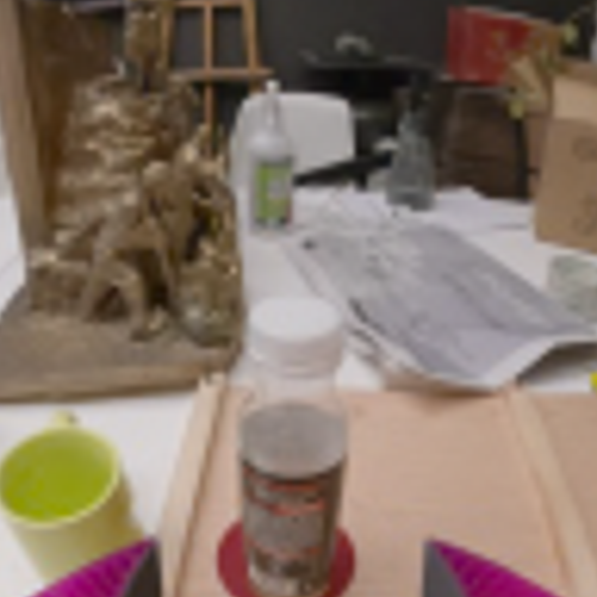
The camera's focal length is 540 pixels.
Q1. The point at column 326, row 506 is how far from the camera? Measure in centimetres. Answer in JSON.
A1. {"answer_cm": 24.8}

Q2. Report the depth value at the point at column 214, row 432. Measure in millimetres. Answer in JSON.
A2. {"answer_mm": 431}

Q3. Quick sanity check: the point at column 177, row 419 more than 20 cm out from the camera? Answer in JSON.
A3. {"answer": true}

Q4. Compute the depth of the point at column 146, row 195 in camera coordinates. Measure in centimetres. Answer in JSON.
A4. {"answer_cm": 47.8}

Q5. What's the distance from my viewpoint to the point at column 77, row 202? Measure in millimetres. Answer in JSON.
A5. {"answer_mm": 553}

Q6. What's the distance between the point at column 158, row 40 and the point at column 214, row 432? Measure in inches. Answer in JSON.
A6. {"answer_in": 19.3}

